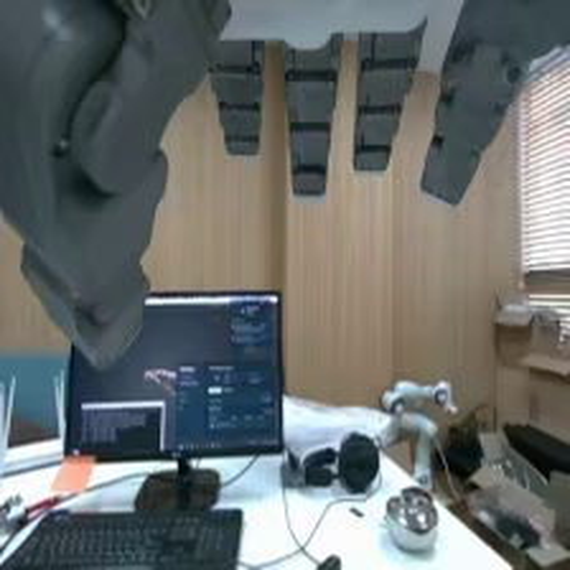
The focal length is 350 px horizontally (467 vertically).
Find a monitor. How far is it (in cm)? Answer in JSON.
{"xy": [202, 377], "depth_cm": 92.4}
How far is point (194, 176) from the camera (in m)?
2.625
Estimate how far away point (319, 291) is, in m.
2.553
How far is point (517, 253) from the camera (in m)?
3.250
